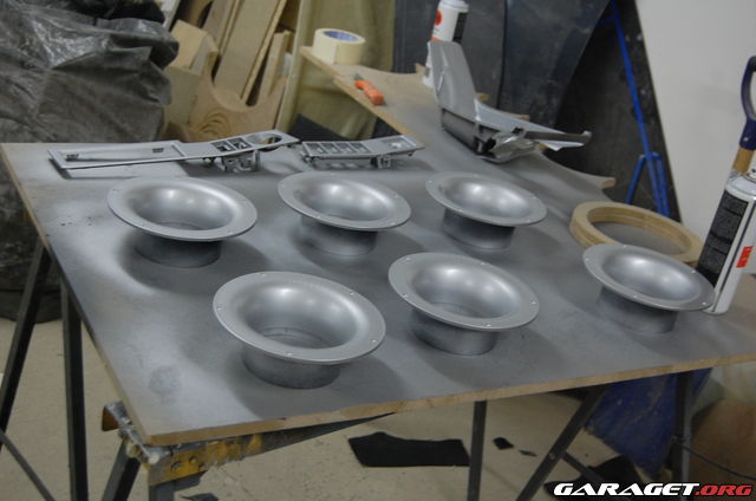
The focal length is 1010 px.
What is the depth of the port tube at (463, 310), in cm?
123.3
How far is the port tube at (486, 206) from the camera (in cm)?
152.9
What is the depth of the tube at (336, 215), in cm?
140.7
